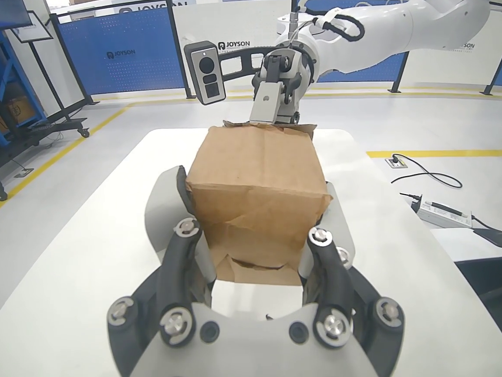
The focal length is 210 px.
To slide the power strip away from the centre of the photo, which side of it should you push on, left or right?
[A] right
[B] left
Answer: B
After a pan to centre the power strip that goes twice as far as needed, on which side of centre does the power strip end up, right or left?
[A] right
[B] left
Answer: B
